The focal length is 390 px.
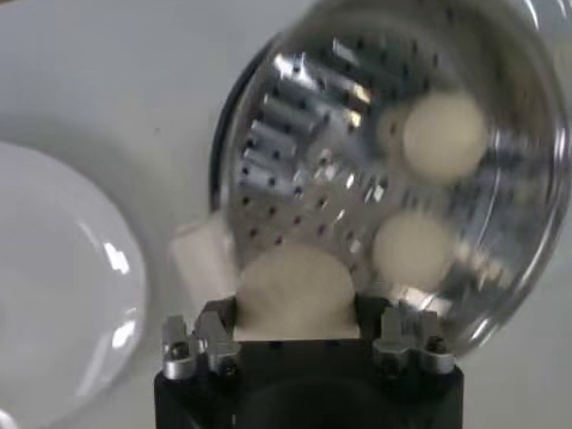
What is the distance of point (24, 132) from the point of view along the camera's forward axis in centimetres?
40.6

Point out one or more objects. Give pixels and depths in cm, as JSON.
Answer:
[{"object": "bun", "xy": [296, 290], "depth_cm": 23.9}]

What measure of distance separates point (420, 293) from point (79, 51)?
1.366 ft

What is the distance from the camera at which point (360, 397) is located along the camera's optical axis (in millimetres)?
128

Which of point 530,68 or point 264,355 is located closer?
point 264,355

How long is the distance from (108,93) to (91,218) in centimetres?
13.4

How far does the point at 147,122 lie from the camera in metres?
0.44

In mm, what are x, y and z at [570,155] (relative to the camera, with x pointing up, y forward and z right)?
(48, 318, 232)

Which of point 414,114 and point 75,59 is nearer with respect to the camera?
point 414,114

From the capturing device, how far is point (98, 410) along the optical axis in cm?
47.2

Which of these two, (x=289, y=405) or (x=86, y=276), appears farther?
(x=86, y=276)

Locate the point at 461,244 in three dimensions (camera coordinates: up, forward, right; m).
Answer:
(-0.030, 0.388, 0.174)

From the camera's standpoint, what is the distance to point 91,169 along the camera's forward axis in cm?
42.9

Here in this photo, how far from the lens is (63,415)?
0.45 meters

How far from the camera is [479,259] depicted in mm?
369

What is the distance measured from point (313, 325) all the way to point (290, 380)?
10.2 cm

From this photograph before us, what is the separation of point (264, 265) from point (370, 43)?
0.22 metres

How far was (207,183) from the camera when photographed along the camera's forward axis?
0.47 m
